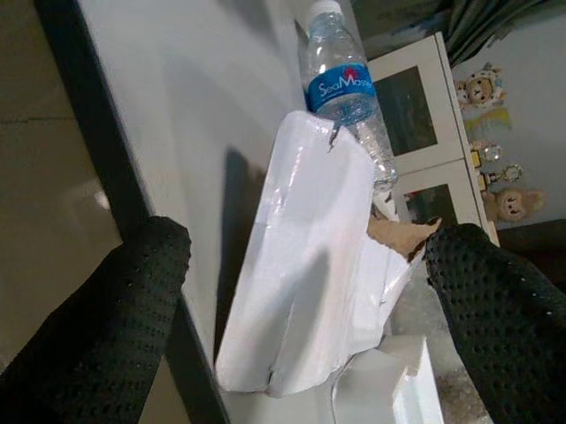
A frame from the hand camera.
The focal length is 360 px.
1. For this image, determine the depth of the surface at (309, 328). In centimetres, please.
12.7
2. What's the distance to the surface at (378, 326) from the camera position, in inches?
9.8
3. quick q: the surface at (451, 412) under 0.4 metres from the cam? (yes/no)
yes
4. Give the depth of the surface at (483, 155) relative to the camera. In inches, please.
48.7
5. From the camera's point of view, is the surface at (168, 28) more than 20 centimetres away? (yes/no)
no
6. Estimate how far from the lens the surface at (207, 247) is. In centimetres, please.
12.3
